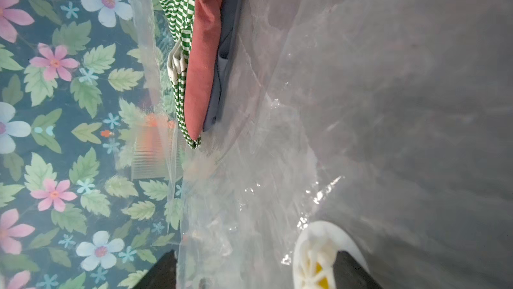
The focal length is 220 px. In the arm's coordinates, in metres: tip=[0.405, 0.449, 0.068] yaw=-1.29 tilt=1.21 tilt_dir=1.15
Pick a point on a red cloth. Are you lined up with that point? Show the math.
Red cloth: pixel (208, 31)
Spot straight below the gripper: (328, 251)
Gap right in the image ≈ -0.096 m
Gap up in the image ≈ 0.170 m
Image right, in the arm's axes = (cos(yaw), sin(yaw)) = (cos(-1.29), sin(-1.29)) = (0.277, -0.961)
Image up, in the arm's axes = (-sin(yaw), cos(yaw)) = (0.961, 0.277)
Move = gap right × image right + gap up × image up = -0.096 × (0.277, -0.961) + 0.170 × (0.961, 0.277) = (0.137, 0.139) m
Goal = tip + move = (0.405, 0.449) + (0.137, 0.139) = (0.542, 0.588) m
Distance to move = √(0.137² + 0.139²) = 0.195 m
Lined up (within 0.02 m)? 0.195 ≥ 0.02, so no
